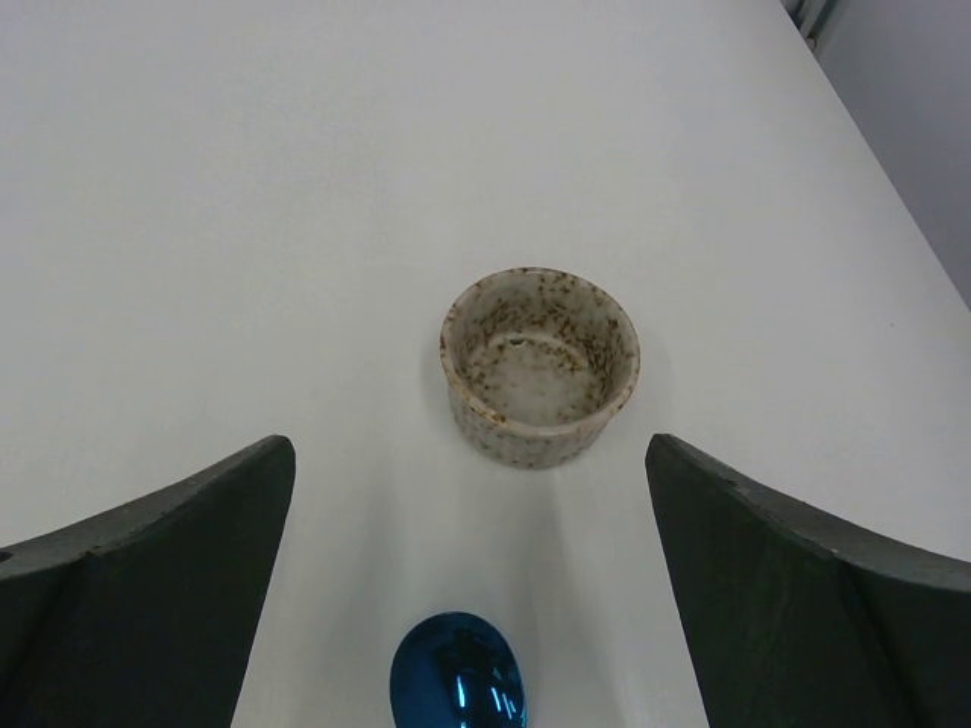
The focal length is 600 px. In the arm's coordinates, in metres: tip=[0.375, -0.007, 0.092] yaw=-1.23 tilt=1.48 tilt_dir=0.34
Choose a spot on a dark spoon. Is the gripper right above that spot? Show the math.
Dark spoon: at (457, 678)
Where the gripper would land: (463, 548)
Error right in the image ≈ -0.002 m
Error up in the image ≈ -0.045 m
Image right, in the arm's axes = (cos(yaw), sin(yaw)) = (cos(-1.23), sin(-1.23)) = (0.334, -0.942)
Image up, in the arm's axes = (-sin(yaw), cos(yaw)) = (0.942, 0.334)
Move = error right * image right + error up * image up = -0.002 * (0.334, -0.942) + (-0.045) * (0.942, 0.334) = (-0.043, -0.013) m
Goal = tip + move = (0.375, -0.007) + (-0.043, -0.013) = (0.332, -0.020) m
Distance to move = sqrt((-0.043)^2 + (-0.013)^2) = 0.045 m
Lined up (within 0.02 m)? 0.045 >= 0.02, so no
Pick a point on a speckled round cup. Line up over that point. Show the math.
Speckled round cup: at (537, 348)
Where the gripper would land: (463, 548)
Error right in the image ≈ 0.029 m
Error up in the image ≈ 0.082 m
Image right, in the arm's axes = (cos(yaw), sin(yaw)) = (cos(-1.23), sin(-1.23)) = (0.334, -0.942)
Image up, in the arm's axes = (-sin(yaw), cos(yaw)) = (0.942, 0.334)
Move = error right * image right + error up * image up = 0.029 * (0.334, -0.942) + 0.082 * (0.942, 0.334) = (0.087, 0.000) m
Goal = tip + move = (0.375, -0.007) + (0.087, 0.000) = (0.462, -0.007) m
Distance to move = sqrt(0.087^2 + 0.000^2) = 0.087 m
Lined up before the move (within 0.02 m)? 0.087 >= 0.02, so no
